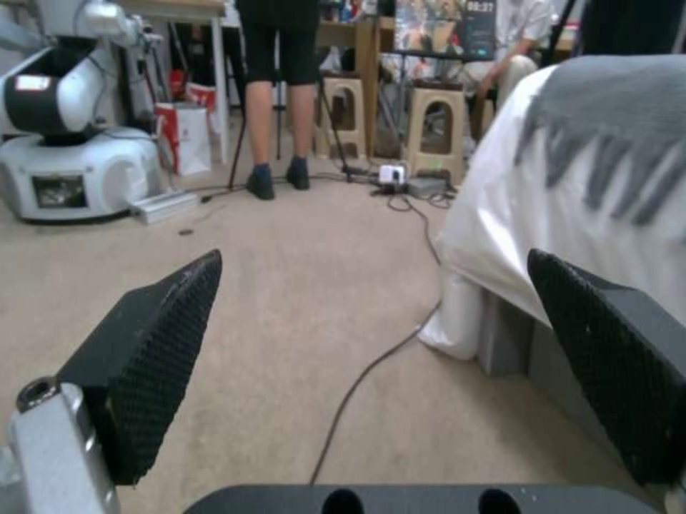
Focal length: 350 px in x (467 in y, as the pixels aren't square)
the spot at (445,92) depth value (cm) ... 197
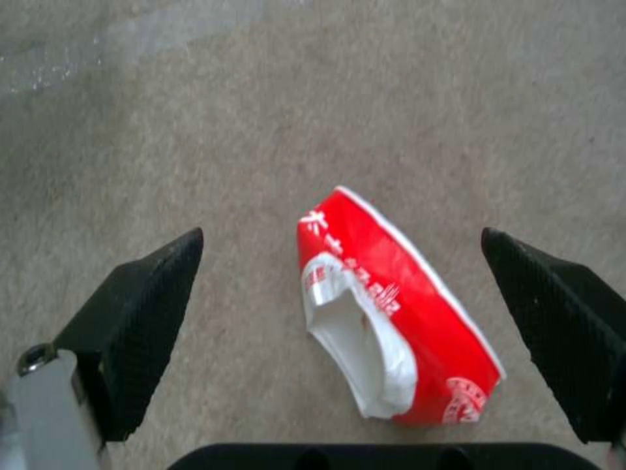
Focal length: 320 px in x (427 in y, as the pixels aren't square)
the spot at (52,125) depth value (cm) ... 34
